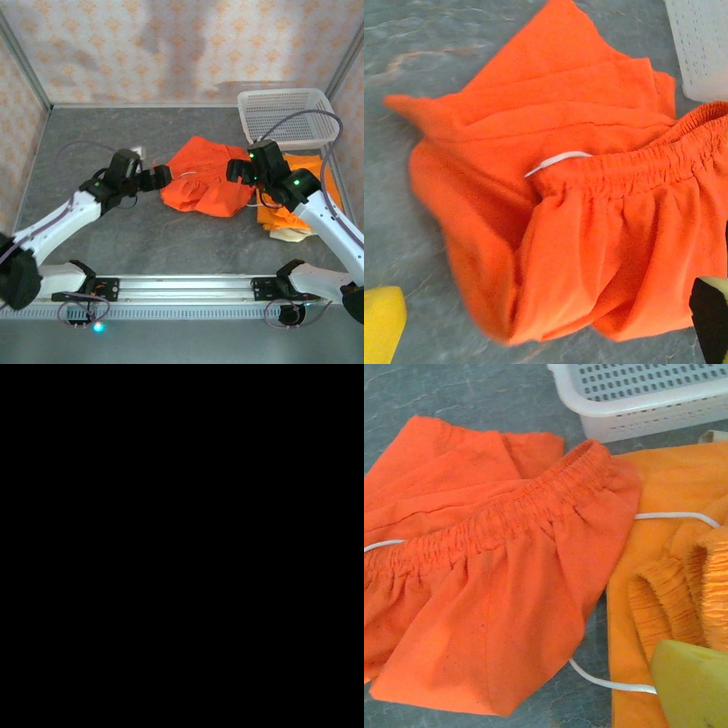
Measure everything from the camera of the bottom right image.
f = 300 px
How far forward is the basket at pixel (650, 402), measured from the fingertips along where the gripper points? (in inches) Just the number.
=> 7.6
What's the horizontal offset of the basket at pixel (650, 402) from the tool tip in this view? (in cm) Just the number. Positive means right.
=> +11.9
